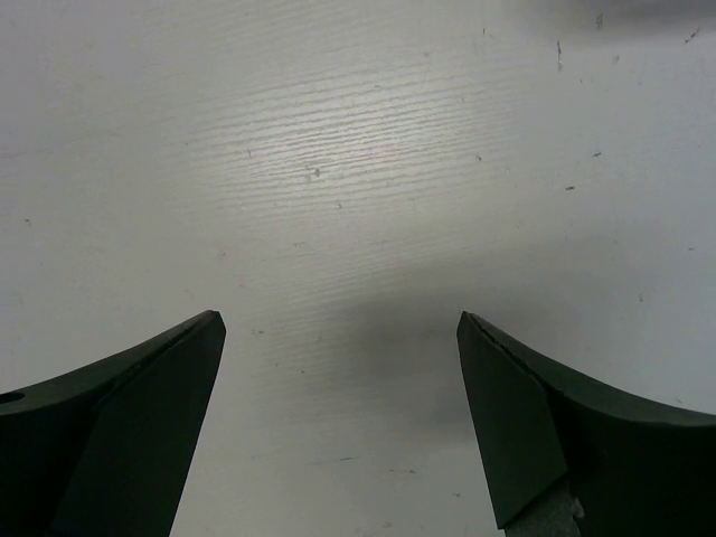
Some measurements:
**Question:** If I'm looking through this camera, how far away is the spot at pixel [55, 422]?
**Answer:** Around 2.7 inches

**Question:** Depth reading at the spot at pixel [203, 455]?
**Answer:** Around 11.4 inches

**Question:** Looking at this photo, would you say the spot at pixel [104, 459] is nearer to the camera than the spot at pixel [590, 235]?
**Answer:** Yes

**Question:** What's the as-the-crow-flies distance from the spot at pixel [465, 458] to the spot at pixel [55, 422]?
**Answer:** Around 9.8 inches

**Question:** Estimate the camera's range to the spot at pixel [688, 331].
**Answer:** Around 9.6 inches

